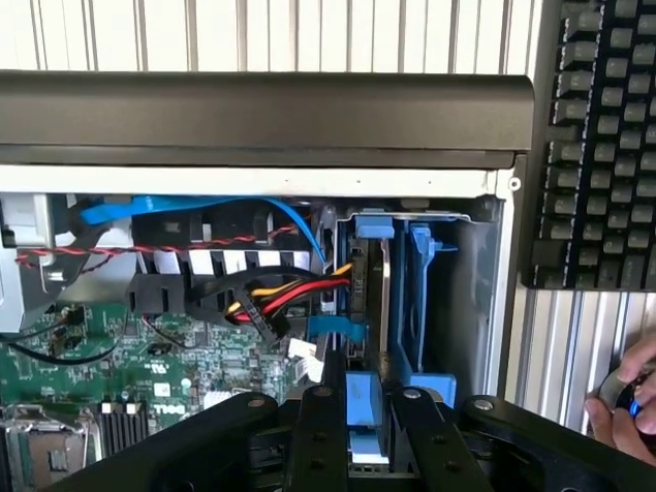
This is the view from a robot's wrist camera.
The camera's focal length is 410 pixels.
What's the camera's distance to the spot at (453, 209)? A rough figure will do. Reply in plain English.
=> Its depth is about 18 cm.
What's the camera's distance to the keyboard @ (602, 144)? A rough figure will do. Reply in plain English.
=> Its depth is about 29 cm.
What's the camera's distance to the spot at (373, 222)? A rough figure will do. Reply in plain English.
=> Its depth is about 18 cm.
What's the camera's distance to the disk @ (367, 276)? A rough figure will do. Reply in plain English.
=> Its depth is about 19 cm.
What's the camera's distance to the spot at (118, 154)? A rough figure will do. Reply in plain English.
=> Its depth is about 16 cm.
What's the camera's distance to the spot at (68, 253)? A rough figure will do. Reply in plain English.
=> Its depth is about 17 cm.
